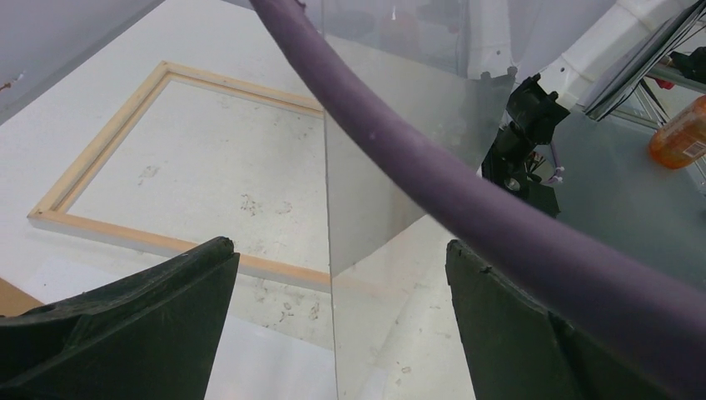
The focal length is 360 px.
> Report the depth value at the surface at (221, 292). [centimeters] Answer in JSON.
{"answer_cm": 13.1}
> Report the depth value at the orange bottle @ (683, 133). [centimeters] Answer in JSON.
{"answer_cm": 75.4}
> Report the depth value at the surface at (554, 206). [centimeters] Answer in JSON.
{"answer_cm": 62.5}
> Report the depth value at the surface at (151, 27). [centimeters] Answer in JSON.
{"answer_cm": 68.3}
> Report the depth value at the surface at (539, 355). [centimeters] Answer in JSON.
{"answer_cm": 7.3}
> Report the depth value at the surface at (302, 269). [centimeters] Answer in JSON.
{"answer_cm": 45.0}
